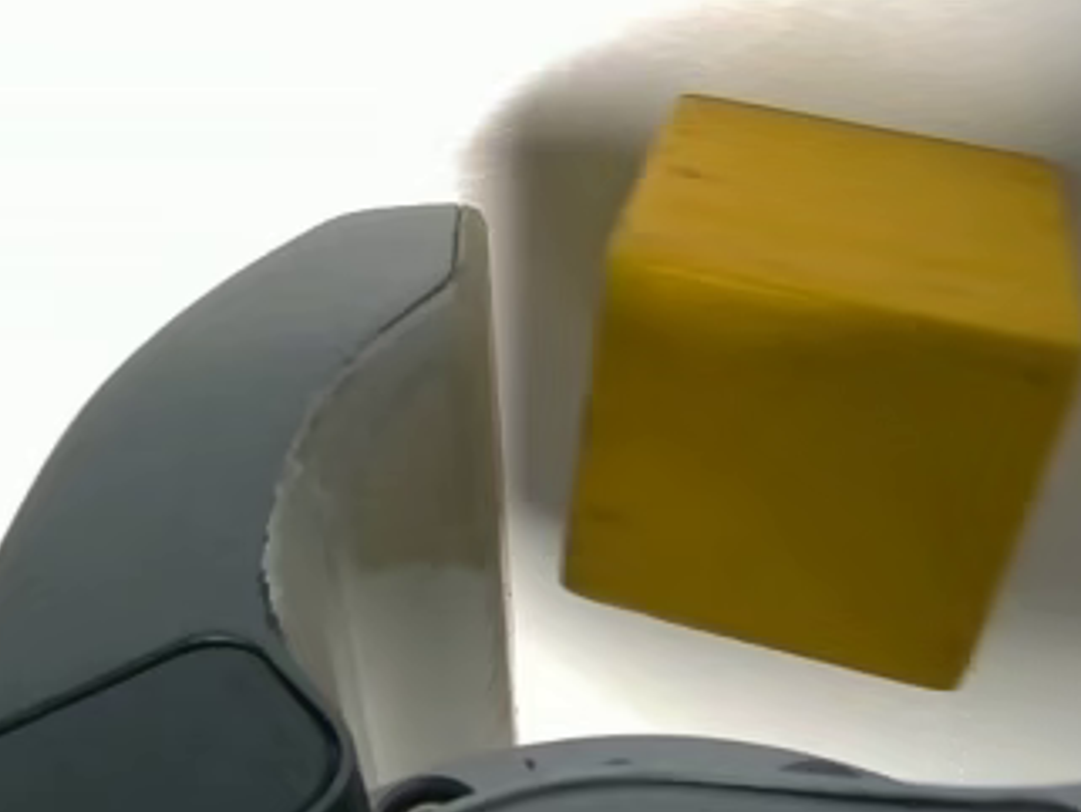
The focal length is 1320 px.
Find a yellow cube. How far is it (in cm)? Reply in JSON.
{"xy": [840, 325], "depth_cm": 10.9}
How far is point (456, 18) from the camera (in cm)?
14.4
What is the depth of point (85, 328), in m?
0.184
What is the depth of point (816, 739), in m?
0.185
